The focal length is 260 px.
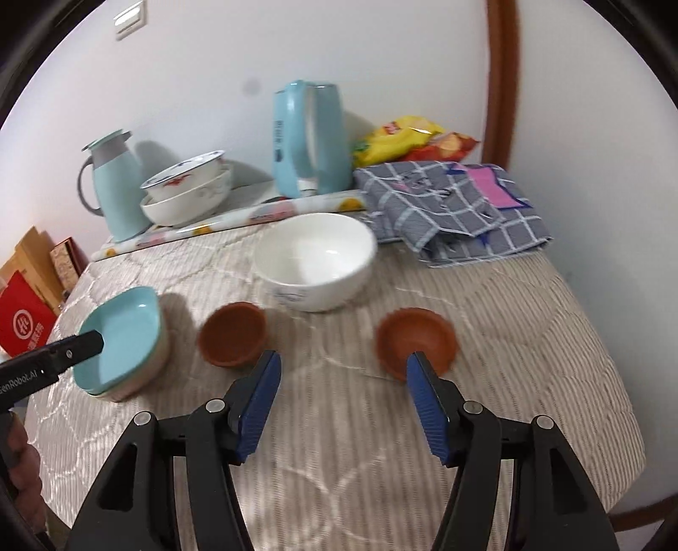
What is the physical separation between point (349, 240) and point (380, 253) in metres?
0.065

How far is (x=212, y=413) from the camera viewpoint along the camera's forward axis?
0.067m

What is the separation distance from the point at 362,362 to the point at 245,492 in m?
0.153

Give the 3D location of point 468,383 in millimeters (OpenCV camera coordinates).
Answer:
(110, 84, 201)

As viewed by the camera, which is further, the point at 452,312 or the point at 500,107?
the point at 500,107

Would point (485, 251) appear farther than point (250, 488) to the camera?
Yes

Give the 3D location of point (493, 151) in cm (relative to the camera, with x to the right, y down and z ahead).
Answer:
(36.3, -33.4, 49.3)

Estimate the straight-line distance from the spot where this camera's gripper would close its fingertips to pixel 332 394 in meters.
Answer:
0.093

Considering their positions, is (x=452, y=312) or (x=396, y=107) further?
(x=396, y=107)

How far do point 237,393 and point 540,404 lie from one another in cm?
25.0

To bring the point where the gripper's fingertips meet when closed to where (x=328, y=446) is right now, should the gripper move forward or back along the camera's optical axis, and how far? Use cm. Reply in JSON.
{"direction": "forward", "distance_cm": 4.5}

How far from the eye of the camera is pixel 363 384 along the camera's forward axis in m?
0.210

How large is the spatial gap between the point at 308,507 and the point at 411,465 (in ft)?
0.276

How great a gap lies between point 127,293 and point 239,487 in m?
0.273

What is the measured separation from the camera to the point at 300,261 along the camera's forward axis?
29.4cm

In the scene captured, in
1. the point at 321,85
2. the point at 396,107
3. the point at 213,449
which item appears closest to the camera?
the point at 213,449

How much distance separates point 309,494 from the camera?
14.8 cm

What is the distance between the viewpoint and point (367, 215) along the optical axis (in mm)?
390

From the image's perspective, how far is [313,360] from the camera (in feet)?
0.754

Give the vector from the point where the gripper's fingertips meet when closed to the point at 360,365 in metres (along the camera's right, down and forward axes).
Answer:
(0.013, 0.031, 0.095)

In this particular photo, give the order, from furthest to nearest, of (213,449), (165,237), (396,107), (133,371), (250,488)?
(396,107), (165,237), (133,371), (250,488), (213,449)

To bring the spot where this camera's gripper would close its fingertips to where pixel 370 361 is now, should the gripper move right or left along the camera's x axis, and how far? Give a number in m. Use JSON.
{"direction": "right", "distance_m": 0.022}

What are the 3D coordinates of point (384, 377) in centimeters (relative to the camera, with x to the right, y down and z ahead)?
(3.4, 7.6, 21.4)

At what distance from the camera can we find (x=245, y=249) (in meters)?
0.352

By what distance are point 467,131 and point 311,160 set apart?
1.375 feet

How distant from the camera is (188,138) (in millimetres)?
426

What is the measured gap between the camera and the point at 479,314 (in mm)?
253
